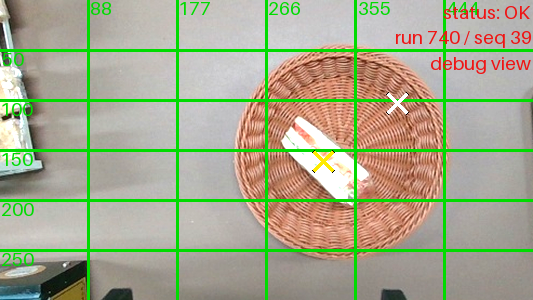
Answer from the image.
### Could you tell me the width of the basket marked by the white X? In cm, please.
It measures about 29.7 cm.

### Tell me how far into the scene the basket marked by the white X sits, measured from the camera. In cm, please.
The basket marked by the white X sits about 61.1 cm away.

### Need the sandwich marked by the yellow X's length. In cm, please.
Approximately 13.6 cm.

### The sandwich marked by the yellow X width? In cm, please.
5.2 cm

